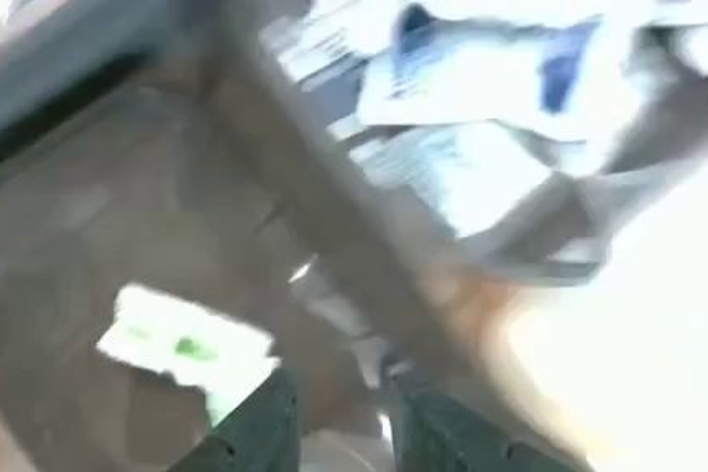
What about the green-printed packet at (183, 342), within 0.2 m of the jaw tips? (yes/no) Yes
